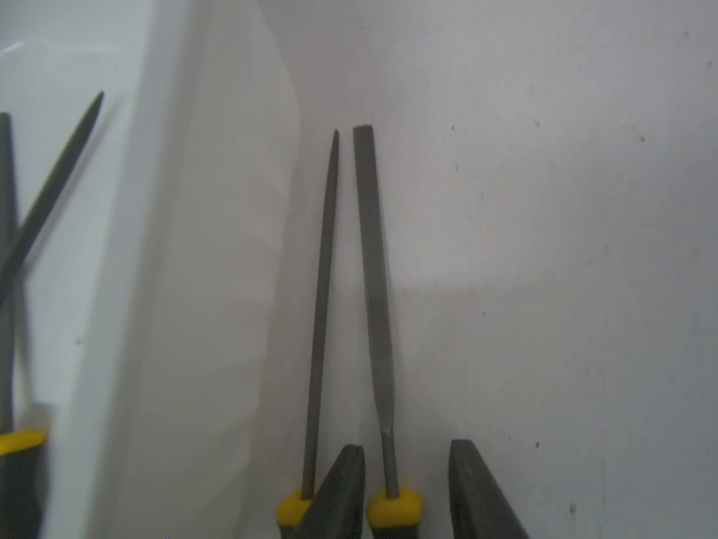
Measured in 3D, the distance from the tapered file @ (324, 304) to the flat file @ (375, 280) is 2.0 cm.
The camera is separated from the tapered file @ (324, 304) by 10.7 cm.
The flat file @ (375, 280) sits 10.5 cm from the camera.
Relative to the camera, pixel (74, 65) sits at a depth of 13.7 cm.
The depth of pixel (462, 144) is 10.7 cm.
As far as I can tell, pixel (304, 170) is 11.5 cm from the camera.
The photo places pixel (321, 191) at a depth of 11.3 cm.
